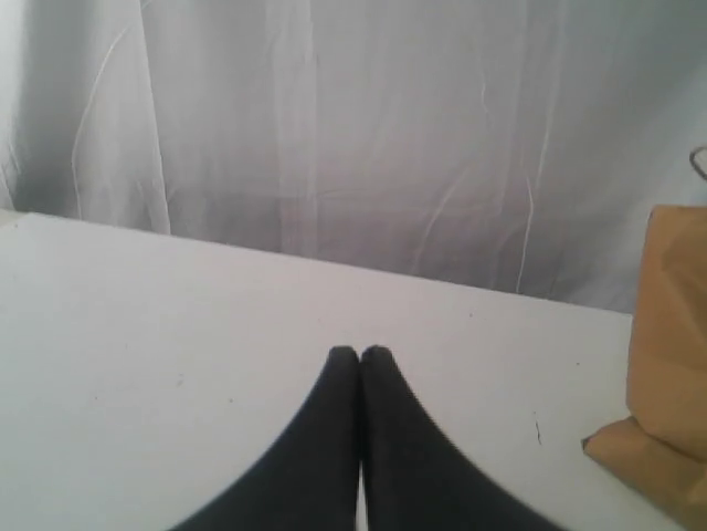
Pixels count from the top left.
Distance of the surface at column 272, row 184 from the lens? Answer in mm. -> 821 mm
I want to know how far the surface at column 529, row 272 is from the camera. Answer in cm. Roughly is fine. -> 82 cm
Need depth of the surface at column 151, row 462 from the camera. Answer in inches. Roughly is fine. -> 17 in
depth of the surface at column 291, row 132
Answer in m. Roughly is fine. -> 0.78 m
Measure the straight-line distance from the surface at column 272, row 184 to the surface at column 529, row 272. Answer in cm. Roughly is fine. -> 41 cm
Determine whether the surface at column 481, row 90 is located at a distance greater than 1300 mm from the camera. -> No
